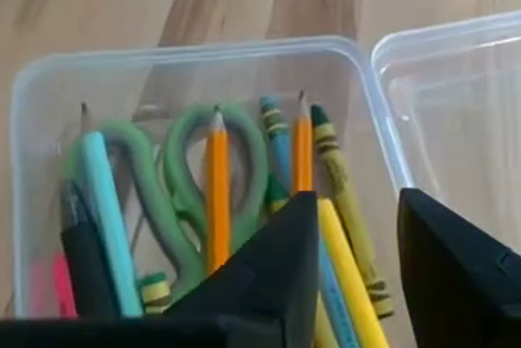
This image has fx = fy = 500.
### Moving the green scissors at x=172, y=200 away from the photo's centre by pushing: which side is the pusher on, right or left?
right

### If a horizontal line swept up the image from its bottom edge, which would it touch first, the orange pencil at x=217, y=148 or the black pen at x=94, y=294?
the black pen

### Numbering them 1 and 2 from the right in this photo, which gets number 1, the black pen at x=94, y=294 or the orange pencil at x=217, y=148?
the orange pencil

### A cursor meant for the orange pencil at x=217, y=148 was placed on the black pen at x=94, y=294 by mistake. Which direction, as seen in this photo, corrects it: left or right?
right

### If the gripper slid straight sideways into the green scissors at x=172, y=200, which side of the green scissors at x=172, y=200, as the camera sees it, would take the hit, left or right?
right

